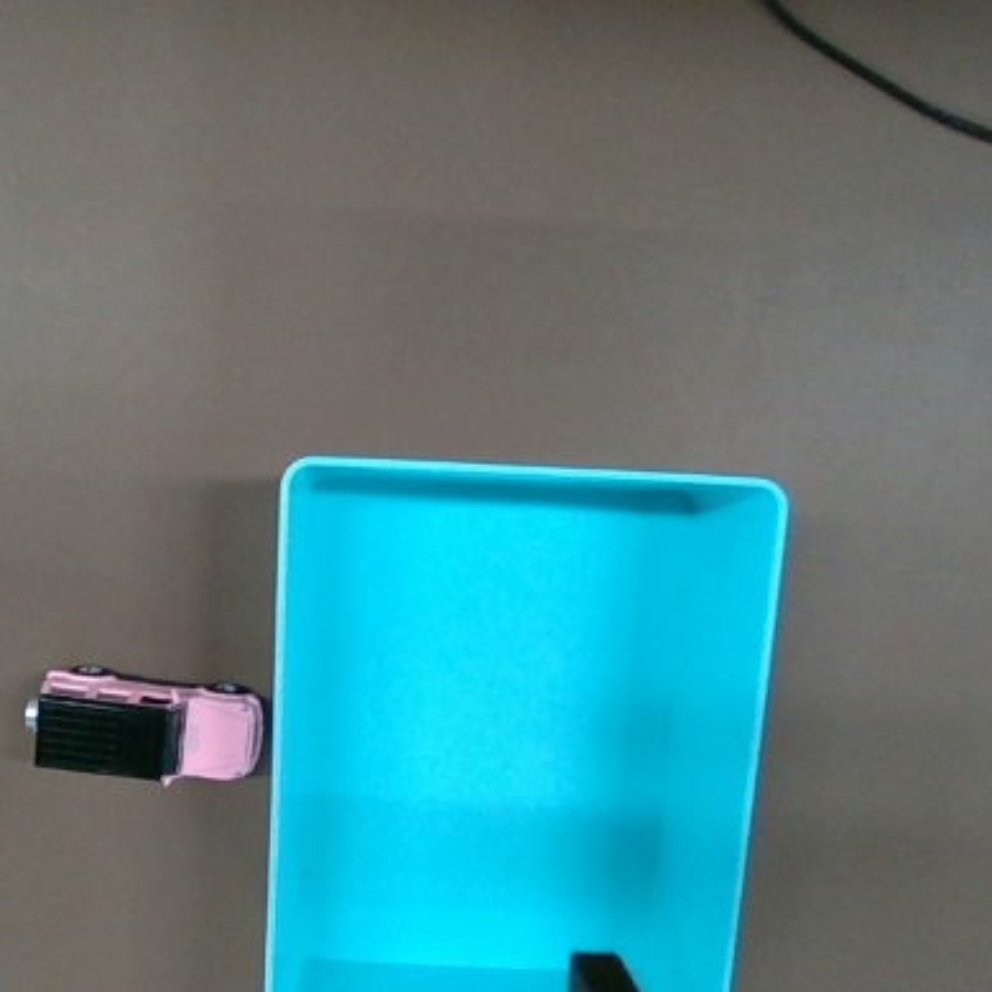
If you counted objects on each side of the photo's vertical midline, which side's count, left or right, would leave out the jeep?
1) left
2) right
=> 2
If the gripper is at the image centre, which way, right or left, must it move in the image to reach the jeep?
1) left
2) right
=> 1
